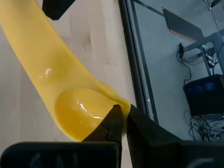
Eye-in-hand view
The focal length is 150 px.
Of the black frame rail at [136, 70] and the surface at [196, 14], the one farther from the camera is the surface at [196, 14].
Relative to the camera, the surface at [121, 102] sits at a depth of 0.106 metres.
The depth of the surface at [70, 109] is 0.120 metres.
The estimated depth of the surface at [101, 23] from the camera is 0.382 metres.
The z-distance from the camera to the surface at [71, 76] is 0.118 metres.
The z-distance from the camera to the surface at [138, 77] is 0.384 metres.
The surface at [181, 9] sits 3.113 metres from the camera.
